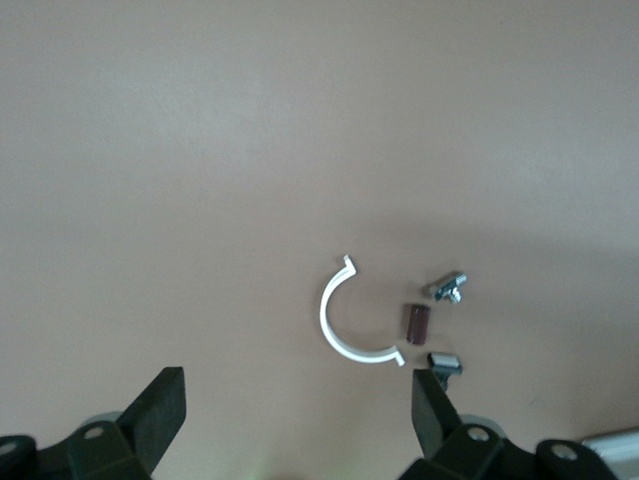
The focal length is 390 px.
Operator: Determine whether the spot at (378,104) is positioned farther from the camera than the spot at (551,432). (Y/N)
Robot: N
Operator: From the viewpoint of this shot, is the spot at (104,239) under 100 centimetres away? (Y/N)
Robot: Y
Operator: If I drew a straight line from the spot at (378,104) to the spot at (415,214), how long would it be?
Robot: About 17.4 centimetres.
Operator: What's the z-distance of the spot at (177,312) from the camera?
Robot: I'd estimate 64.1 centimetres.
Operator: What's the distance to the spot at (53,31) from the camera position?
Robot: Roughly 56.0 centimetres.
Operator: Q: distance between the spot at (104,239) and the spot at (551,432)?
Robot: Looks like 82.4 centimetres.
Operator: How much distance lies between the spot at (53,31) and the spot at (253,405), point to point?
Robot: Estimated: 65.9 centimetres.
Operator: How far is the spot at (415,214) from me, looking through this camera?
Robot: 60.1 centimetres from the camera.
